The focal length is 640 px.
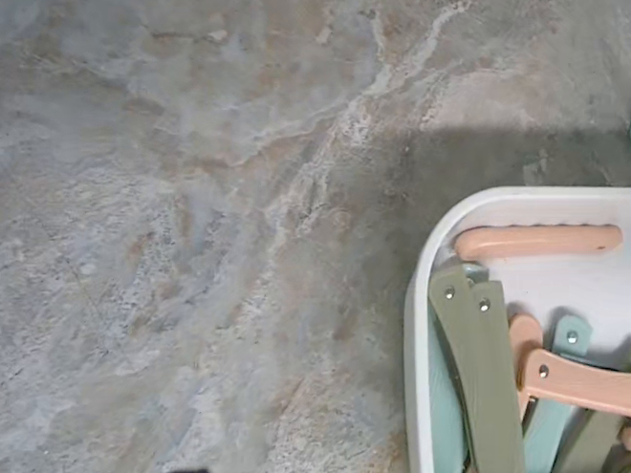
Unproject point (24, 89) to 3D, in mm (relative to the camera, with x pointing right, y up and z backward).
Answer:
(-125, 66, -344)

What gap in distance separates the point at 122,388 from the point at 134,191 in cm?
8.1

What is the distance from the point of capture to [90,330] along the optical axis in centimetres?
32.8

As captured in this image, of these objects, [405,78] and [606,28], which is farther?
[606,28]

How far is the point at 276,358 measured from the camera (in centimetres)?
33.5

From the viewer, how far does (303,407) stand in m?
0.332

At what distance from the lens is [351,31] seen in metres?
0.372

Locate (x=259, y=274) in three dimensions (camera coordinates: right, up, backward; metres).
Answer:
(-0.022, -0.015, -0.341)

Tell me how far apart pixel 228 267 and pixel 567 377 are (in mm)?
177

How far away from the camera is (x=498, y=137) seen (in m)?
0.372

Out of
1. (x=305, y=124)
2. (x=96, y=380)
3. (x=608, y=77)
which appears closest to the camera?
(x=96, y=380)

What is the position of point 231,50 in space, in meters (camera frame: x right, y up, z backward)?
(-0.041, 0.093, -0.360)

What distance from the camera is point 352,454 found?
331mm

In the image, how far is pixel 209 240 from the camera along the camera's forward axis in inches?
13.43

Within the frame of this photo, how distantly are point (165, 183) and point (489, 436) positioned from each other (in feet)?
0.624

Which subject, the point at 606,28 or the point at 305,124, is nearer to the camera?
the point at 305,124

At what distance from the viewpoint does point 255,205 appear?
34.7 centimetres

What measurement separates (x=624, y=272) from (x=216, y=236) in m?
0.228

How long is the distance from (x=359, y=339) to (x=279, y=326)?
38 mm

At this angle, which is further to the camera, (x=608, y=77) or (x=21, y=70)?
(x=608, y=77)

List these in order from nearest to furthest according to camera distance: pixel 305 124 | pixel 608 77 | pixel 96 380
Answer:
pixel 96 380, pixel 305 124, pixel 608 77

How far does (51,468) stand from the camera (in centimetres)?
31.8

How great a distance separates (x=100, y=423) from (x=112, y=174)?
101 millimetres
